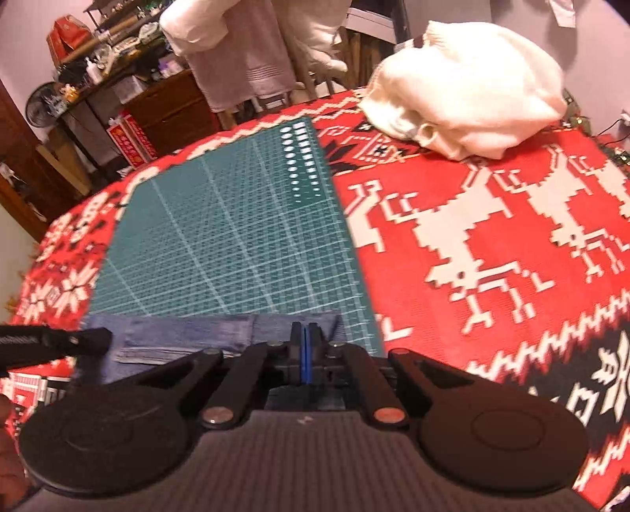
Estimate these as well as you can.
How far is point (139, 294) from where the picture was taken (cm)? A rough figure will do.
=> 26 centimetres
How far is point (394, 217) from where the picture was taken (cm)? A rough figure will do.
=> 23 centimetres
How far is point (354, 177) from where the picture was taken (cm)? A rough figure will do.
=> 27 centimetres
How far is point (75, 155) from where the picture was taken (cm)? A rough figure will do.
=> 182 centimetres
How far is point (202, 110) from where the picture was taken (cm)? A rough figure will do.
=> 146 centimetres
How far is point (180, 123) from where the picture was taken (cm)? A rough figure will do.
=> 151 centimetres
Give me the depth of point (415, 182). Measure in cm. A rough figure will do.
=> 24 centimetres
